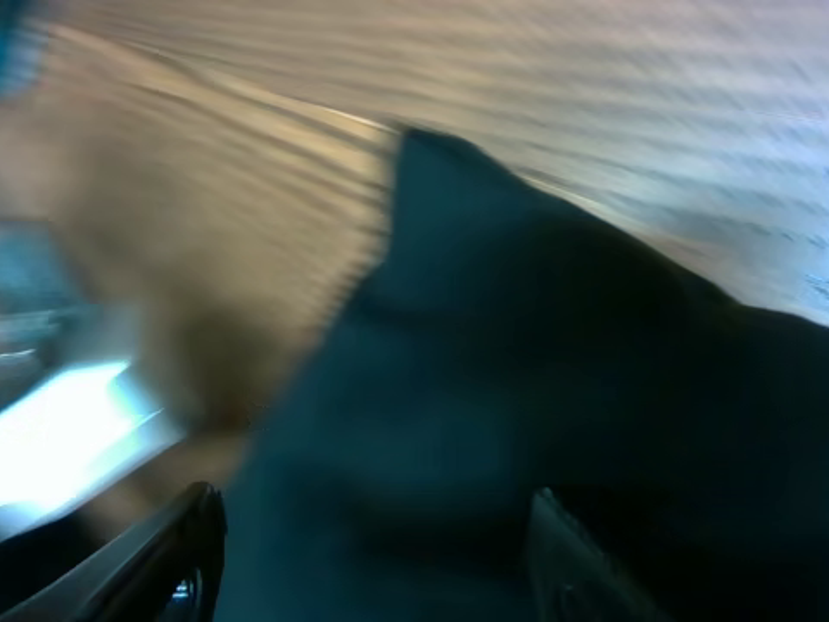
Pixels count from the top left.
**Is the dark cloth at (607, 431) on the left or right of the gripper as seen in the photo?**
right

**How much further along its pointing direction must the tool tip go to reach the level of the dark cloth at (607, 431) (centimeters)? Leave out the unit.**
4.2

